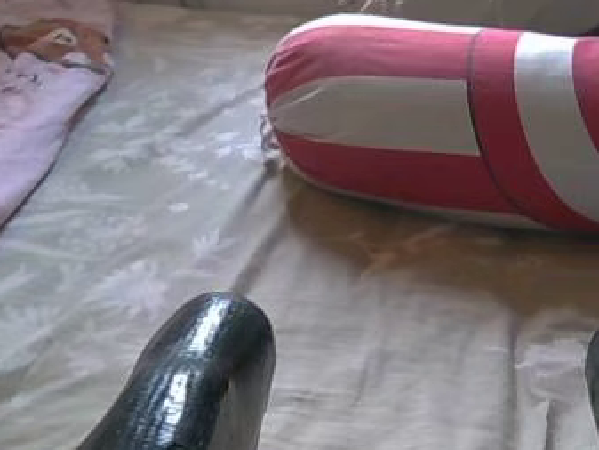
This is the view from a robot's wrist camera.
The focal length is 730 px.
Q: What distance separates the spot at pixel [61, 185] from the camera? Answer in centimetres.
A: 89.9 cm
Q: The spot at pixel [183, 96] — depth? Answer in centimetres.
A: 113.9 cm
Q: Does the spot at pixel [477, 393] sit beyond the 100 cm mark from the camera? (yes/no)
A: no
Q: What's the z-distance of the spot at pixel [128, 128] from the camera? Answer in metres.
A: 1.035 m
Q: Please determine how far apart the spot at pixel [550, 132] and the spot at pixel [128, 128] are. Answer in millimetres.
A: 582 mm
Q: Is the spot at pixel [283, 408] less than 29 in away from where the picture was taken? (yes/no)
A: yes
